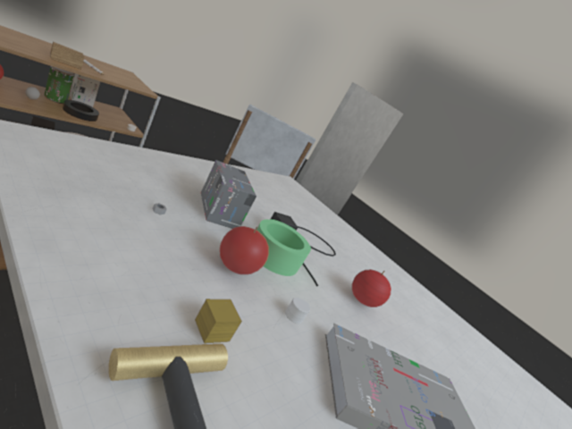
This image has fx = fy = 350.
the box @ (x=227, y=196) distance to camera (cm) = 62
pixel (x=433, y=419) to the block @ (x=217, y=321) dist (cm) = 29
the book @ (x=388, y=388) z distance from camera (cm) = 45
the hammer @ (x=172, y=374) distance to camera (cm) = 31
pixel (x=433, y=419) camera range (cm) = 44
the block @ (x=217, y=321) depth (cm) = 38
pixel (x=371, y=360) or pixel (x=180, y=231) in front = pixel (x=371, y=360)
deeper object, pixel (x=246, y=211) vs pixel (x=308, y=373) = pixel (x=246, y=211)
